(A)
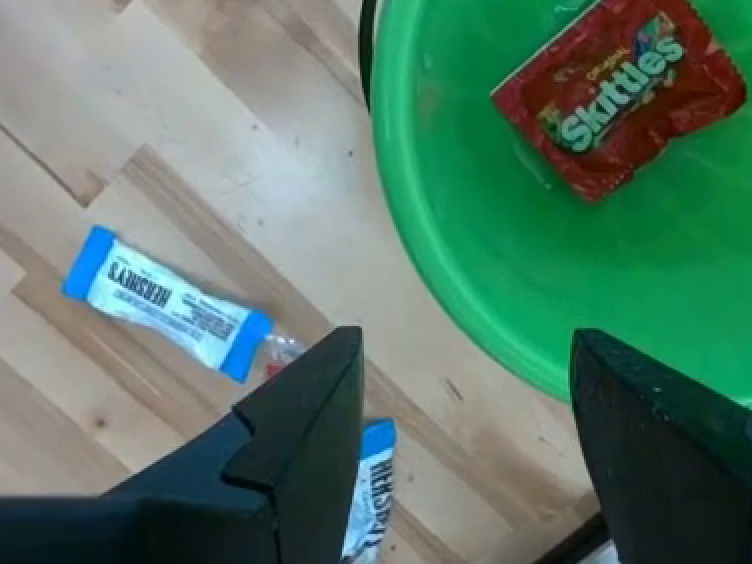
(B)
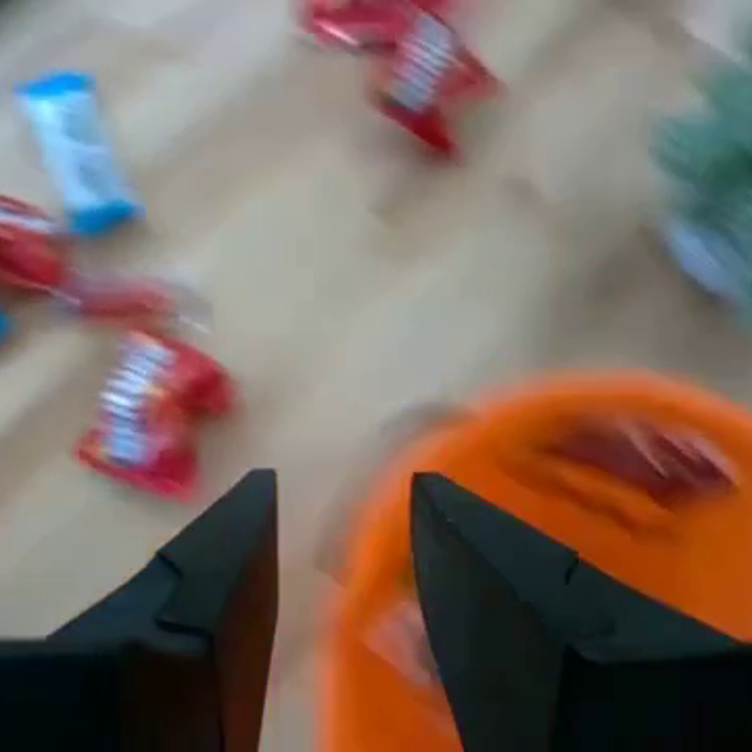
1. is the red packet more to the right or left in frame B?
Left.
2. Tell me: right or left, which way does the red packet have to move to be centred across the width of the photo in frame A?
Left.
